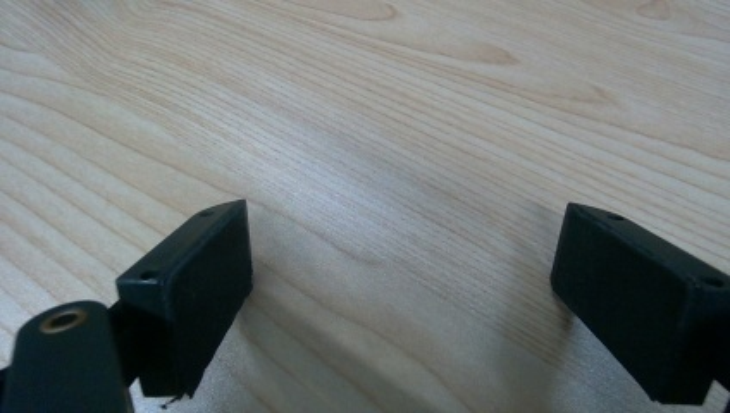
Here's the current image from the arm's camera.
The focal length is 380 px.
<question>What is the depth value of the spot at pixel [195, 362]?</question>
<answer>About 0.065 m.</answer>
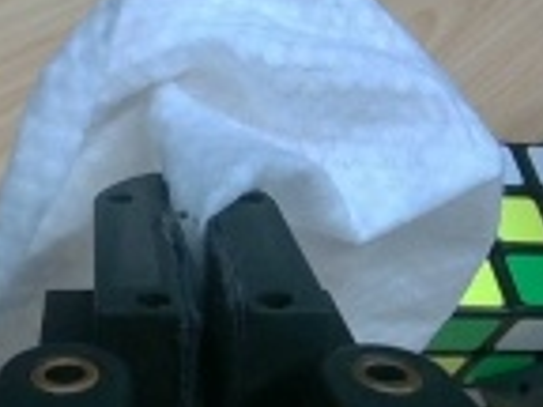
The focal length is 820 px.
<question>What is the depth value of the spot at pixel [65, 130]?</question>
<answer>About 0.118 m.</answer>
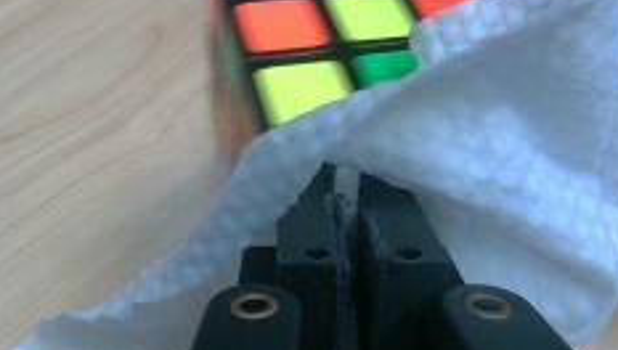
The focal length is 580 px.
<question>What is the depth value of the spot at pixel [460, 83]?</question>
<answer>About 0.090 m.</answer>
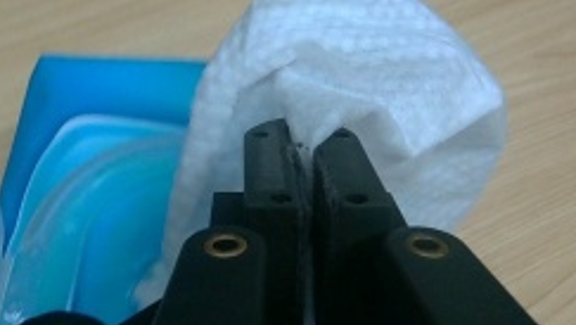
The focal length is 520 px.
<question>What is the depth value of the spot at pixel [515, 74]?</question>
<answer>About 0.280 m.</answer>
